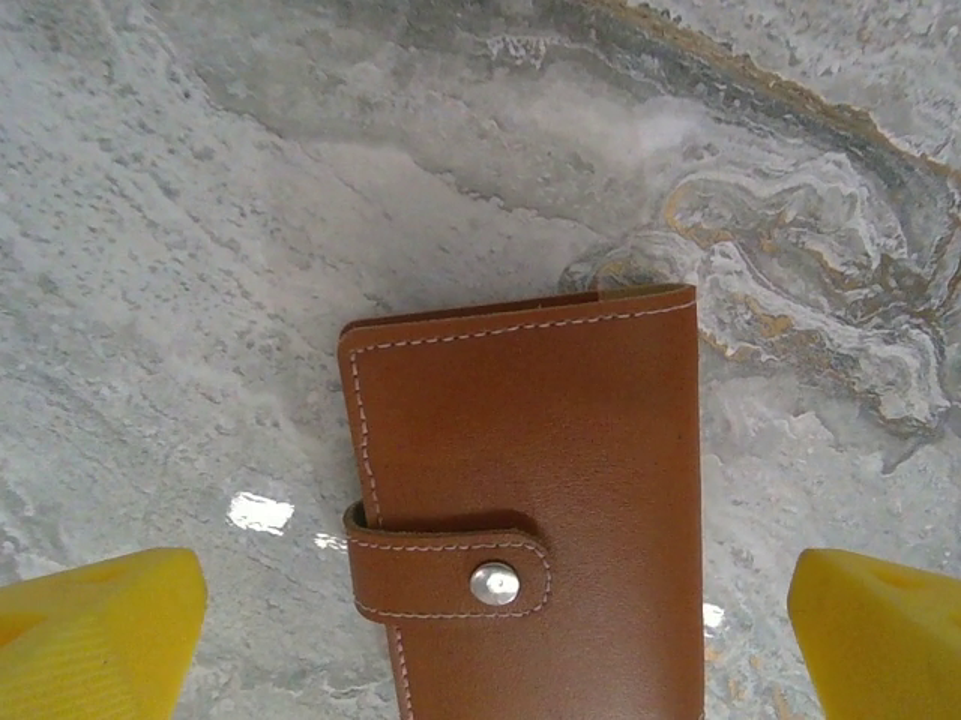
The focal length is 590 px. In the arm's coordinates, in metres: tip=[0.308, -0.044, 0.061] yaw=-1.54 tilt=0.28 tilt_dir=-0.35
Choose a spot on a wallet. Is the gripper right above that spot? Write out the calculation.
Wallet: pixel (526, 452)
Going straight down, the gripper lands at: (482, 512)
Gap right in the image ≈ 0.008 m
Gap up in the image ≈ 0.013 m
Image right, in the arm's axes = (cos(yaw), sin(yaw)) = (cos(-1.54), sin(-1.54)) = (0.031, -1.000)
Image up, in the arm's axes = (-sin(yaw), cos(yaw)) = (1.000, 0.031)
Move = gap right × image right + gap up × image up = 0.008 × (0.031, -1.000) + 0.013 × (1.000, 0.031) = (0.013, -0.008) m
New position = tip + move = (0.308, -0.044) + (0.013, -0.008) = (0.321, -0.052) m
Length of the move = √(0.013² + (-0.008)²) = 0.015 m
Lined up (within 0.02 m)? 0.015 < 0.02, so yes
